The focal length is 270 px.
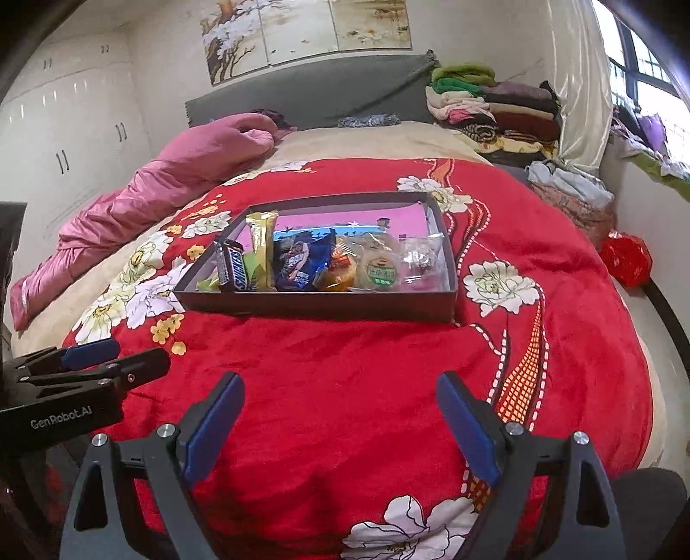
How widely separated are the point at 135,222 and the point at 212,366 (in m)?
0.69

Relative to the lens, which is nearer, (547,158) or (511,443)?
(511,443)

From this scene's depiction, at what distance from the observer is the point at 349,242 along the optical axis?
0.922ft

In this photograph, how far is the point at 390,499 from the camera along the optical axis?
0.13 metres

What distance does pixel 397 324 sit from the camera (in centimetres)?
22.2

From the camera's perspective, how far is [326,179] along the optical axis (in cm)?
55.1

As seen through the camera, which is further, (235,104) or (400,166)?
(235,104)

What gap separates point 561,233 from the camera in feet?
0.90

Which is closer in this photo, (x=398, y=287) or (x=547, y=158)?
(x=398, y=287)

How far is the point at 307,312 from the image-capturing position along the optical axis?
0.785 ft

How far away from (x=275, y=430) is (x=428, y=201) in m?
0.35

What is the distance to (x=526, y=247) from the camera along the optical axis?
10.94 inches

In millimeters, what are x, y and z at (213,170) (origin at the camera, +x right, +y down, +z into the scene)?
(-443, -451, 754)

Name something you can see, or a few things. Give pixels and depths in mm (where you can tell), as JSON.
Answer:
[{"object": "round green-labelled biscuit", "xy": [382, 269], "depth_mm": 219}, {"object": "dark shallow box", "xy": [319, 304], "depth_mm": 229}, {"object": "red bag", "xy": [625, 259]}, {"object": "blue cookie pack", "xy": [302, 259], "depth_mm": 237}]

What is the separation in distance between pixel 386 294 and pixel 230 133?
34.88 inches

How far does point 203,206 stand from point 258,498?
61.4 cm

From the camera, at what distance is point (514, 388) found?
0.532 feet

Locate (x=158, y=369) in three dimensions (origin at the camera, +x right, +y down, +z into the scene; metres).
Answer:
(-0.114, 0.042, 0.131)
